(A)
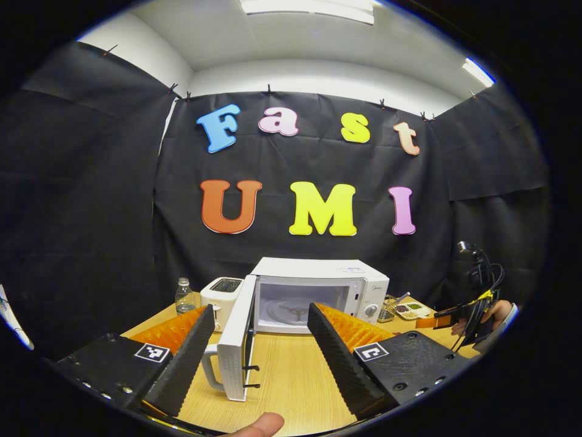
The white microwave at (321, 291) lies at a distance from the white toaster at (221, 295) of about 310 mm.
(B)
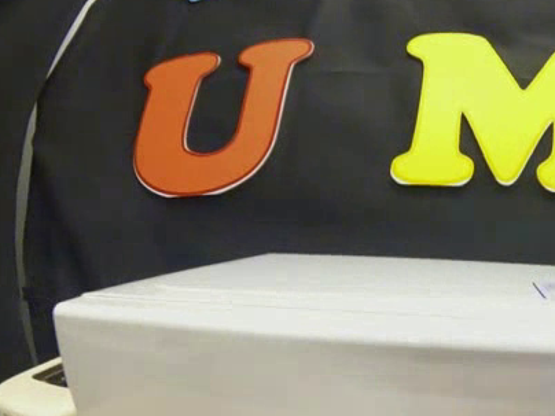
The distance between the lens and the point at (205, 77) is 711 mm.
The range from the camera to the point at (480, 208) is 532 mm.
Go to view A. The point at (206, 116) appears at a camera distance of 894 mm.
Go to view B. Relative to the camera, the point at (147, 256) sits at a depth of 688 mm.
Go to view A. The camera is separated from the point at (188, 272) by 833 mm.
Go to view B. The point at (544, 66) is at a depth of 528 mm.
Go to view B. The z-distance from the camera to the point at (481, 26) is 575 mm.
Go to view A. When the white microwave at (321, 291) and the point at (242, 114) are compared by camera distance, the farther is the point at (242, 114).
